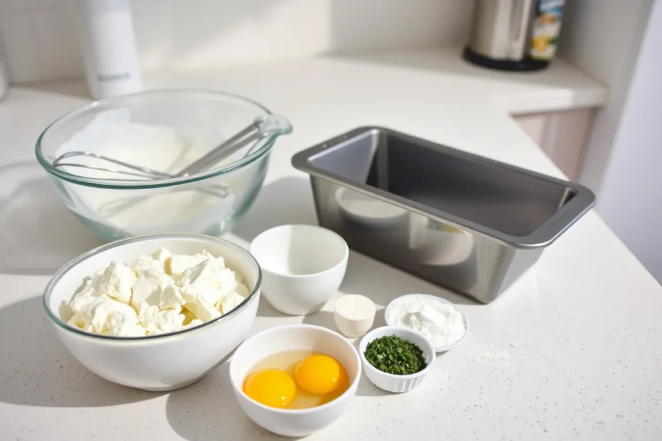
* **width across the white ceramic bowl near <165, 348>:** 15.1 cm
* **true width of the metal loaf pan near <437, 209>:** 12.2 cm
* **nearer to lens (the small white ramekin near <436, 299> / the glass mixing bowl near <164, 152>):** the small white ramekin
